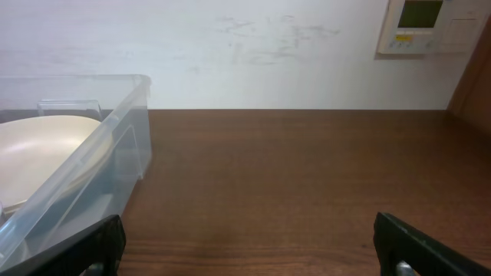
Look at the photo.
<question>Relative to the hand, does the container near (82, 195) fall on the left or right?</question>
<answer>left</answer>
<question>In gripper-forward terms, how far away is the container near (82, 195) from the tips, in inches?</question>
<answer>4 in</answer>
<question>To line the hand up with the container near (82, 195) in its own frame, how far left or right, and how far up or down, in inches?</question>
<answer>left by 6 in, down by 3 in</answer>
